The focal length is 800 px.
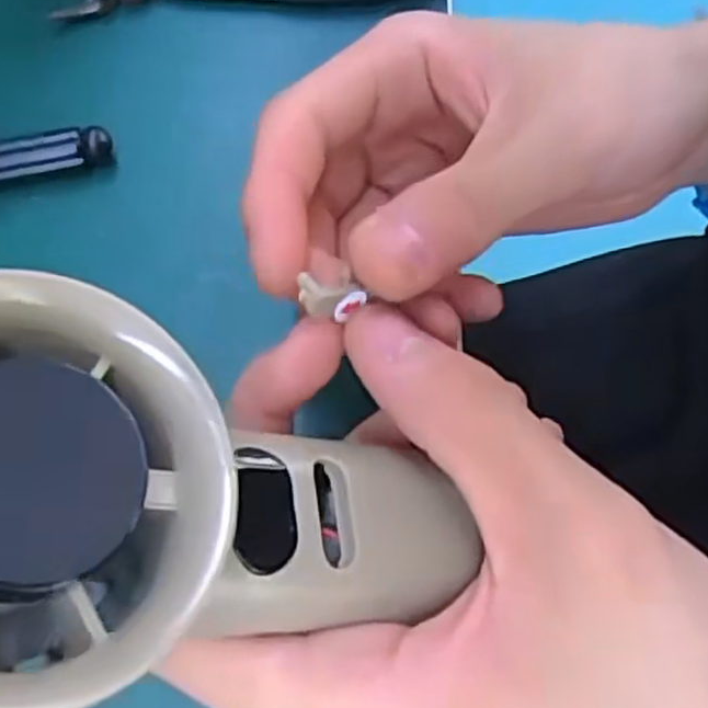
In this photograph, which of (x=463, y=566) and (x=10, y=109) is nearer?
(x=463, y=566)

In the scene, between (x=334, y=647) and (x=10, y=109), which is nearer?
(x=334, y=647)

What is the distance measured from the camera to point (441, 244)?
0.17 meters

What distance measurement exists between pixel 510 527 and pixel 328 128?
92mm

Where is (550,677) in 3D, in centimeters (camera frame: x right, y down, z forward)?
(3.1, 5.2, 14.2)

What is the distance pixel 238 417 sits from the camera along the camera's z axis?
0.538ft

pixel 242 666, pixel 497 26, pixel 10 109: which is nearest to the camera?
pixel 242 666

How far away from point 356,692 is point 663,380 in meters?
0.24

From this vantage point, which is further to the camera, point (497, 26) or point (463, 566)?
point (497, 26)

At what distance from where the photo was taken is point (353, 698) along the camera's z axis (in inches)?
5.43

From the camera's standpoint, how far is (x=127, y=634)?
0.11m

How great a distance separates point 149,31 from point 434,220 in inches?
6.31

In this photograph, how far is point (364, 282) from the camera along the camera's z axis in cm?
16.4

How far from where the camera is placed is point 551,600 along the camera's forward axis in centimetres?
14.7

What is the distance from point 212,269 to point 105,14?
4.13 inches

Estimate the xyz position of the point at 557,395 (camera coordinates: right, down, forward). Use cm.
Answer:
(8.4, 1.5, 34.8)

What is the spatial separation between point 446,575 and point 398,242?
0.07m

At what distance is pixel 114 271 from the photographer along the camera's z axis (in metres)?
0.25

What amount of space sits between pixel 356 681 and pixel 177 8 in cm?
22.9

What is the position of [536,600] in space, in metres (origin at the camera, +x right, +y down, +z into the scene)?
(0.031, 0.041, 0.147)

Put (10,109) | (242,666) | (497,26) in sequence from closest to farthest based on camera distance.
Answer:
(242,666), (497,26), (10,109)

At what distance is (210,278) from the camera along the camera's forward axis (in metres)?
0.24

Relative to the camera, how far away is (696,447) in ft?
1.12
